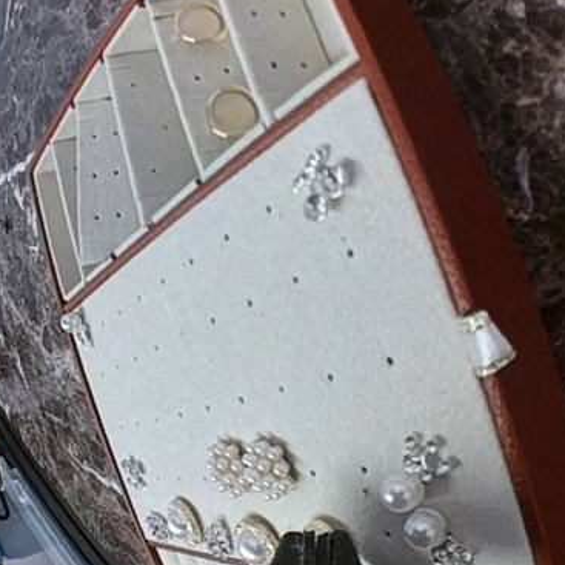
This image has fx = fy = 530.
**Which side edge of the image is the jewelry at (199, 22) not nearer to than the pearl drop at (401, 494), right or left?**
Right.

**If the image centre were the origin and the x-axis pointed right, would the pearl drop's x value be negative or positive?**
Positive.

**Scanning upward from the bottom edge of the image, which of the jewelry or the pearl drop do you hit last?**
The jewelry.

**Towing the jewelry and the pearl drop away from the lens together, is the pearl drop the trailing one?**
Yes.

